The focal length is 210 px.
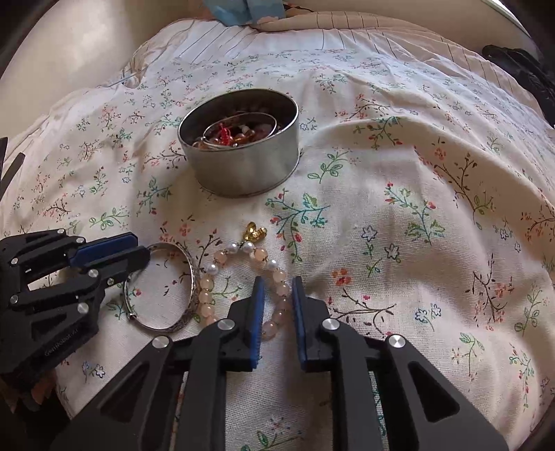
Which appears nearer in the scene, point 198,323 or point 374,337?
point 374,337

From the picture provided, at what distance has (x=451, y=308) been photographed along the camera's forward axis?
0.292 feet

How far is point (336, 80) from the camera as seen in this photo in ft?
0.675

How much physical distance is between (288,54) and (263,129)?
33.9 centimetres

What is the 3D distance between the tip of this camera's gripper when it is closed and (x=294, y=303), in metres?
0.031

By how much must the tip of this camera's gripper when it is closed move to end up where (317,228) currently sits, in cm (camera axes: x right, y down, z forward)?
(2.2, -3.9, 0.0)

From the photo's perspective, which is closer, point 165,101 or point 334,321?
point 334,321

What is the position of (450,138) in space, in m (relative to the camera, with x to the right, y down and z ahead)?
(0.139, -0.076, 0.117)

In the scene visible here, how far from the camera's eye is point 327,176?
15.6 centimetres

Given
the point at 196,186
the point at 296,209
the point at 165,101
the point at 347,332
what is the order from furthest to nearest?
the point at 165,101 → the point at 196,186 → the point at 296,209 → the point at 347,332

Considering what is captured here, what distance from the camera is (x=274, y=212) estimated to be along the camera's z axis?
0.144m

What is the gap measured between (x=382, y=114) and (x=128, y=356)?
28.0 centimetres

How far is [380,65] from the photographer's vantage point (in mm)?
248

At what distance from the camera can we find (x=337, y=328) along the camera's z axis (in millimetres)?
76

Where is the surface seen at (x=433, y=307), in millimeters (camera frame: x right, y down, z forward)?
(87, 42, 91)

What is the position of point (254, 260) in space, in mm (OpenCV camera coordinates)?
(-14, 16, 123)

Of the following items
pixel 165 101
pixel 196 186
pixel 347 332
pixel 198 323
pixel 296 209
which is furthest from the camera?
pixel 165 101

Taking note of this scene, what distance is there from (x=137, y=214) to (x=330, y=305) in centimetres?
17.0

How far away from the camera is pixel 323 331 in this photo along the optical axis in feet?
0.247

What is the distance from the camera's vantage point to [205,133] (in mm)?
162

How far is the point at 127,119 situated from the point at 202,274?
1.086 ft

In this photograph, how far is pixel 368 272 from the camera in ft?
0.368

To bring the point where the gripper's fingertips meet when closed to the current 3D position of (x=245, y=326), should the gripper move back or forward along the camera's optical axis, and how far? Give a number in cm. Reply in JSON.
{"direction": "back", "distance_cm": 4.9}

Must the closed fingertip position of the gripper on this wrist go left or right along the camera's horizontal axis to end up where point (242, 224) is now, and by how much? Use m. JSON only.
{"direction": "left", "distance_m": 0.024}

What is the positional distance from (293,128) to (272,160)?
0.028 metres

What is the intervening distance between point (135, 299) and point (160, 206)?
78 millimetres
